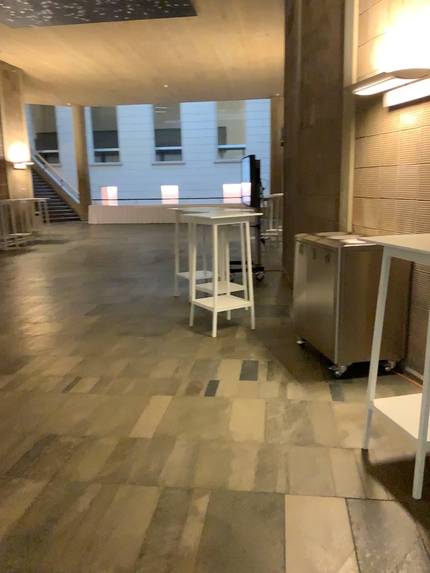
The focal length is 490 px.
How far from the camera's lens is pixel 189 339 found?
4.77 metres

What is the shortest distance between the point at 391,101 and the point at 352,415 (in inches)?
91.5

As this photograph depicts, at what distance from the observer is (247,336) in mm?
4796

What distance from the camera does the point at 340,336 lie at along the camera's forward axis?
369 centimetres

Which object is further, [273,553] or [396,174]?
[396,174]

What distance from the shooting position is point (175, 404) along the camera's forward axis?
336 centimetres

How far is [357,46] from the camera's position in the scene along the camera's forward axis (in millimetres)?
4170

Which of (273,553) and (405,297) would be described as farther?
(405,297)

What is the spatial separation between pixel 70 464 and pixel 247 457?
3.11 feet

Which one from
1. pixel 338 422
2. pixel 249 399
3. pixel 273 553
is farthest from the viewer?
pixel 249 399

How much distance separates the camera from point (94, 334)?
4.90 meters

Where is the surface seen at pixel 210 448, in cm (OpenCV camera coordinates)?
(-3, 91, 279)

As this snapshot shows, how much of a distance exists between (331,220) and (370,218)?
2.57 ft

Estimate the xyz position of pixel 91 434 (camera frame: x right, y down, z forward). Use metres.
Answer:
(-0.74, 0.88, 2.95)

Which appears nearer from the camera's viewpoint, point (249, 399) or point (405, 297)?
point (249, 399)

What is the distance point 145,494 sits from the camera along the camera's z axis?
2380 mm

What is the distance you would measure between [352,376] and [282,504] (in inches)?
66.1

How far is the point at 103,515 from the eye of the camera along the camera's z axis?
223 centimetres

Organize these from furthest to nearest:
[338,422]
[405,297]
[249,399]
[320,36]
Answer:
[320,36] > [405,297] > [249,399] > [338,422]

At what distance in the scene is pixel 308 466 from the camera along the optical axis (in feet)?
8.50

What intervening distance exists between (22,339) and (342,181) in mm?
3393

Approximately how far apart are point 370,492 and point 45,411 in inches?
81.8

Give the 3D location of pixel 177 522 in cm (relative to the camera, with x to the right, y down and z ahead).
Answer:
(-16, 104, 218)
